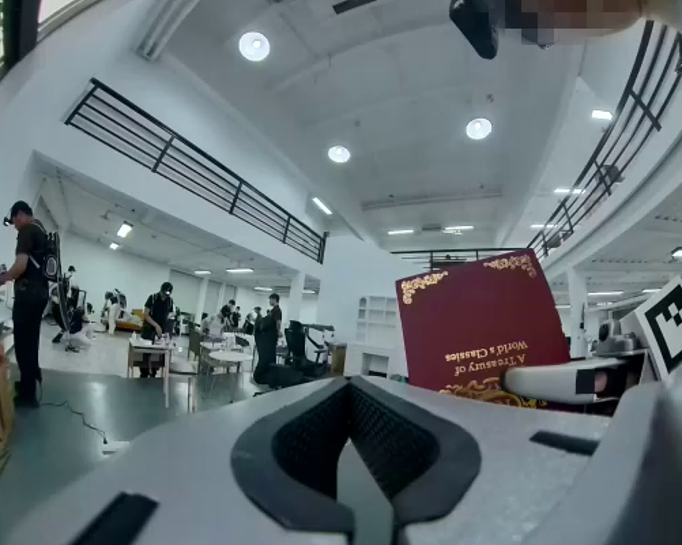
Tell me the depth offset from point (313, 108) to point (515, 183). In metres, please. No need to be exact. Answer: 0.8 m
Tell me the depth offset from point (264, 179) to point (345, 307). In metres, please. No need to be exact. Answer: 0.8 m
Tell me the depth offset from point (191, 109) to point (279, 195). In metres, please. No need to be exact. Answer: 2.2 m
What's the depth to point (165, 177)? In metres, please. No need to be exact. Answer: 2.3 m
